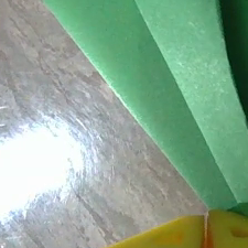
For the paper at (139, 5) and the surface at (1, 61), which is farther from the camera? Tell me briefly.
The surface at (1, 61) sits farther back.
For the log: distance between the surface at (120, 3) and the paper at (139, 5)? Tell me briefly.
Best guess: 0.7 centimetres.
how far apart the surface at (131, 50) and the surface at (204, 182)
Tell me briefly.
~3.3 centimetres
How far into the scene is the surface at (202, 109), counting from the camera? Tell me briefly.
I'd estimate 8.6 centimetres.
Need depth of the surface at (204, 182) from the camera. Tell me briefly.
The depth is 9.3 centimetres.
